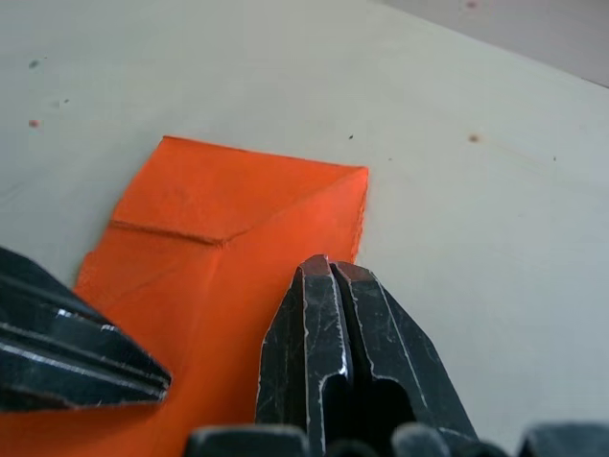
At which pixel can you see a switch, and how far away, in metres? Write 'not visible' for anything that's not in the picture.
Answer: not visible
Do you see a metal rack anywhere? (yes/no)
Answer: no
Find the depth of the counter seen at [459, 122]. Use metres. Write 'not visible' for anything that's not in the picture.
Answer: 0.149
